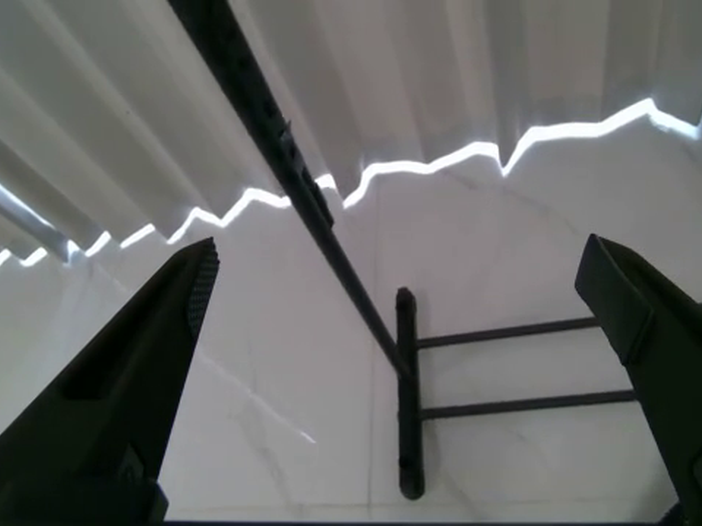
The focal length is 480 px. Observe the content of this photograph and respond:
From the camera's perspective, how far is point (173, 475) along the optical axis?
0.936 metres

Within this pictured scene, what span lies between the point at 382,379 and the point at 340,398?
0.091m

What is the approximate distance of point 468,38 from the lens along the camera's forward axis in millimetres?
945

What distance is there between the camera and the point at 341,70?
3.384ft

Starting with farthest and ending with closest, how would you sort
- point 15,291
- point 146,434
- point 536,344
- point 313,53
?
1. point 15,291
2. point 313,53
3. point 536,344
4. point 146,434

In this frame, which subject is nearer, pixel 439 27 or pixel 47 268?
pixel 439 27

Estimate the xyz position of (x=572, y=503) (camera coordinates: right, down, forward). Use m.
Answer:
(0.332, 0.362, 0.698)

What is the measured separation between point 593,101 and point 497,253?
1.338 feet

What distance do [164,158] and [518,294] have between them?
3.036 ft

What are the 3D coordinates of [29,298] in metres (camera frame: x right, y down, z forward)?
(-0.952, 0.107, 1.414)

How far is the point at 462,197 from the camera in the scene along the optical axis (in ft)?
3.653

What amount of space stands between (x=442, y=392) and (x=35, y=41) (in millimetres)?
1084

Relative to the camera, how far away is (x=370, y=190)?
122.6cm

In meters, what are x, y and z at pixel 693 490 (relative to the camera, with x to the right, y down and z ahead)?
(0.109, 0.073, 0.147)

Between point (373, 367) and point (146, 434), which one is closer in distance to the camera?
point (146, 434)

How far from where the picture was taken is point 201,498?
35.26 inches

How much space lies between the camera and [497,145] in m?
1.101

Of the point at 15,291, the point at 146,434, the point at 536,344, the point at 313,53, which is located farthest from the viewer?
the point at 15,291

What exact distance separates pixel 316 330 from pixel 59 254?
0.947 m

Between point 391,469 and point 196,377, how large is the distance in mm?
491

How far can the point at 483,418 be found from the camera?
81.1 centimetres

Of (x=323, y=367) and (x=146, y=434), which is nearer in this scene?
(x=146, y=434)

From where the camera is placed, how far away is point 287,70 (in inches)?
40.00
